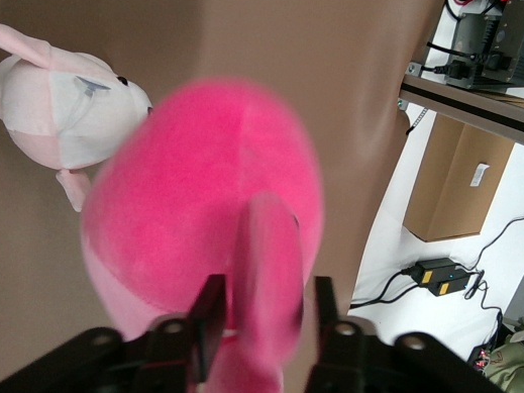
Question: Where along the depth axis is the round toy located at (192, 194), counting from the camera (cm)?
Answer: Approximately 18.7 cm.

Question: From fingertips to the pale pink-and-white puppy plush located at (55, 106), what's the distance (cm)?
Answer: Around 23.8 cm to the pale pink-and-white puppy plush located at (55, 106).

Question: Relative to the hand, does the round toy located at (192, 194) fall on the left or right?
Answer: Left!

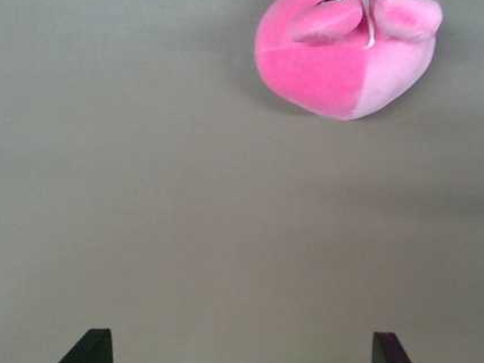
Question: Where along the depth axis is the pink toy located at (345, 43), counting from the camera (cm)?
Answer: Approximately 37.6 cm.

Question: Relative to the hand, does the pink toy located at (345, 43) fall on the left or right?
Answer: Right!

